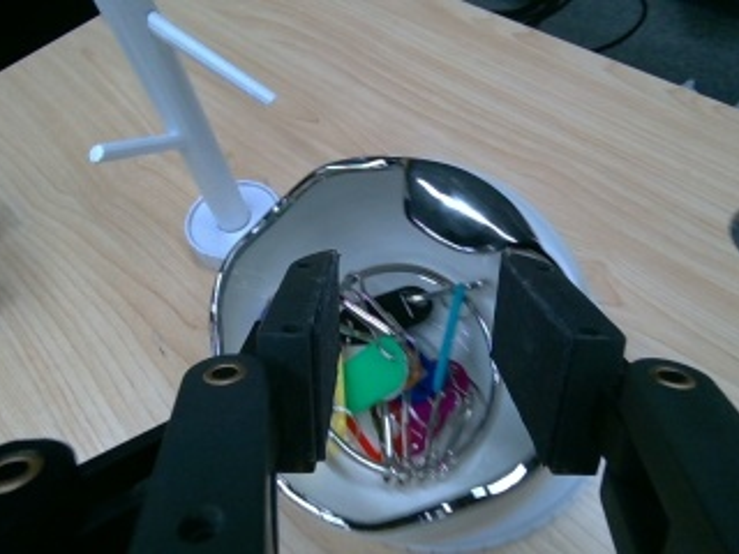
<question>Tell me the distance from the camera to the keys seen at (398, 391). Tell me briefly.</question>
<answer>About 19.6 centimetres.</answer>
<question>Tell me the distance from the camera to the white stand seen at (192, 128). Tell me briefly.</question>
<answer>About 23.2 centimetres.</answer>
<question>Tell me the distance from the camera to the point at (534, 132). Tell me briefly.</question>
<answer>About 32.6 centimetres.</answer>
<question>Tell me the distance from the camera to the point at (414, 430). Tell me briefly.</question>
<answer>About 20.7 centimetres.</answer>
